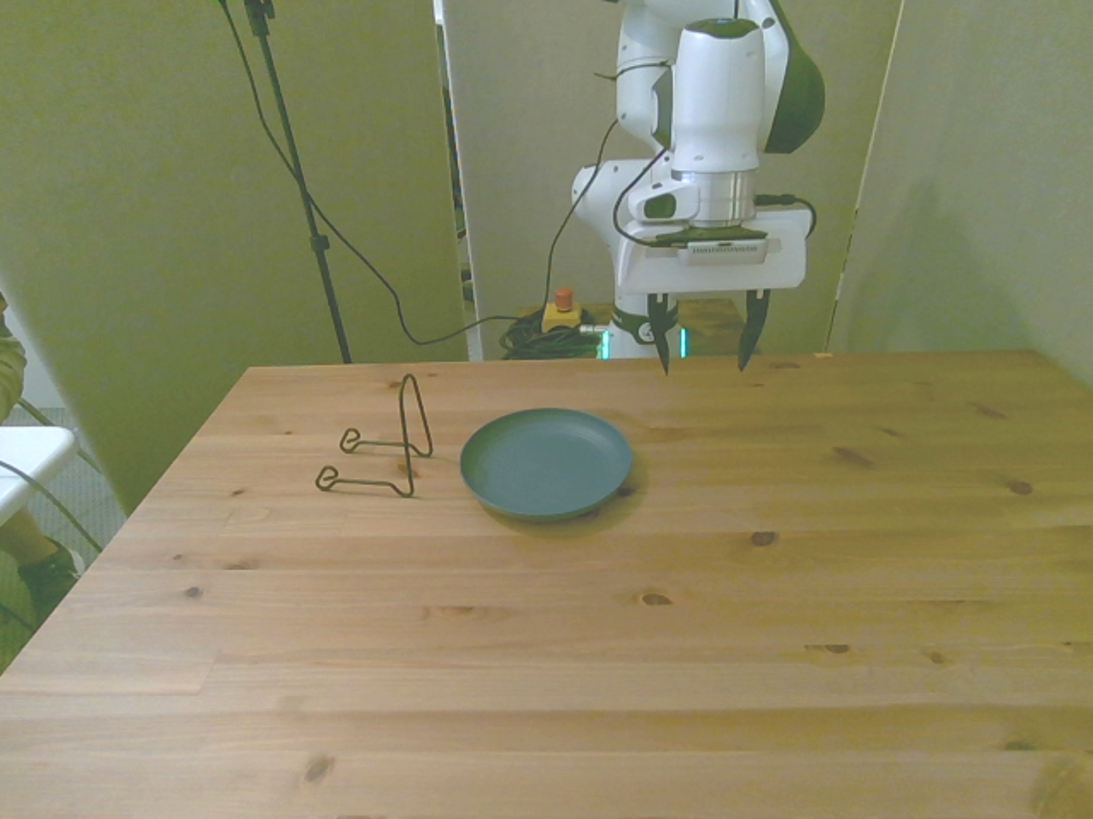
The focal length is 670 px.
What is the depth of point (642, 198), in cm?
67.9
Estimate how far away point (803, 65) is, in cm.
68.6
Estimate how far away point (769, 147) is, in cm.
72.5
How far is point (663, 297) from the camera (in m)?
0.73
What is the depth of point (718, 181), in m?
0.64
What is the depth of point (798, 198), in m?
0.68
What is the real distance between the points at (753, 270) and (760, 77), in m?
0.18
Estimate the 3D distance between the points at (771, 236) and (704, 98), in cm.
15.7
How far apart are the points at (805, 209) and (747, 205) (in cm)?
7.5
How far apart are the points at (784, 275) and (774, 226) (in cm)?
5.4
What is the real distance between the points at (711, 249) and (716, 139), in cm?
11.3
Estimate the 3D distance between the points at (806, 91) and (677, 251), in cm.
20.5
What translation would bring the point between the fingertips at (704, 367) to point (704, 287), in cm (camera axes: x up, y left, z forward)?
8.2, 1.4, -6.0
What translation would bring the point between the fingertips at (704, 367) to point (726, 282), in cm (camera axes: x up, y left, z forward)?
8.6, -0.8, -6.4
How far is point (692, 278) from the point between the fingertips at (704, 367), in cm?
11.4
